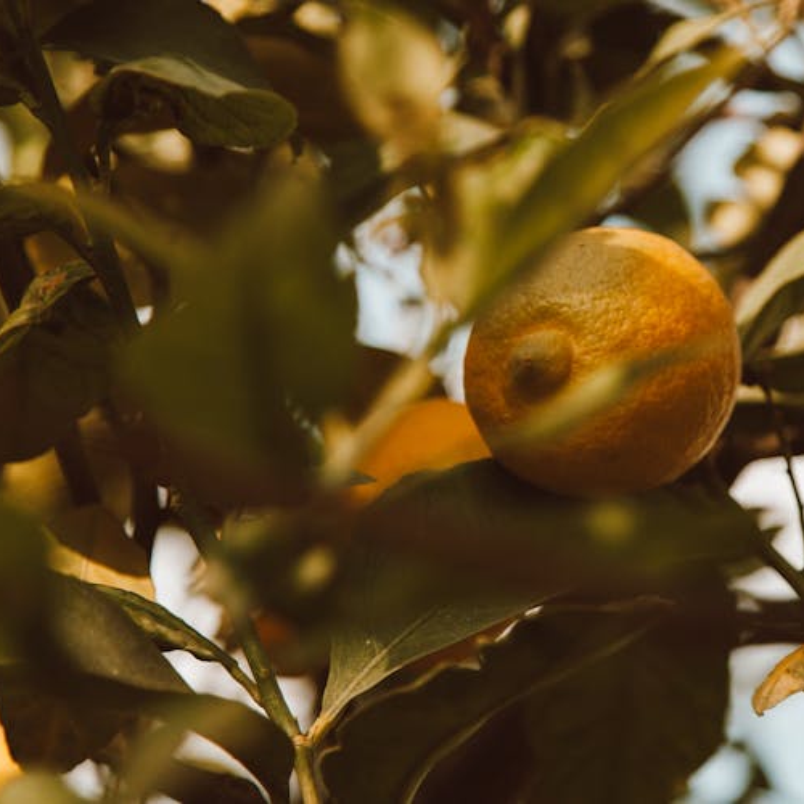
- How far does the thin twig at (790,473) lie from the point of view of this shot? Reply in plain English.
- That's 47.9 centimeters.
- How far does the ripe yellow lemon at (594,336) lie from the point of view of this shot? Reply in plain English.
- That's 41.8 centimeters.
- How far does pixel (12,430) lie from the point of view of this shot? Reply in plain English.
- That's 44.7 centimeters.
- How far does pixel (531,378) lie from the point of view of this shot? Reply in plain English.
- That's 41.4 centimeters.
